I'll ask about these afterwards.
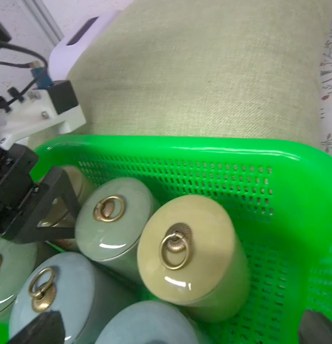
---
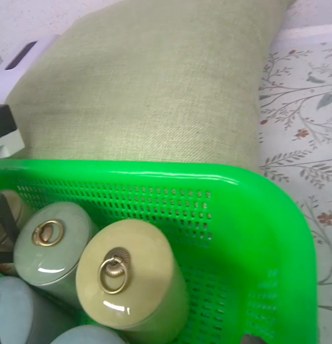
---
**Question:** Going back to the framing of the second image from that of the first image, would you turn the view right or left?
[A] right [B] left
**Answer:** [A]

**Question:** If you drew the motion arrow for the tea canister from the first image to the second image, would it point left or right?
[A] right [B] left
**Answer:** [B]

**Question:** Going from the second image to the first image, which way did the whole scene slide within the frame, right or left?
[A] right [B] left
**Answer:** [A]

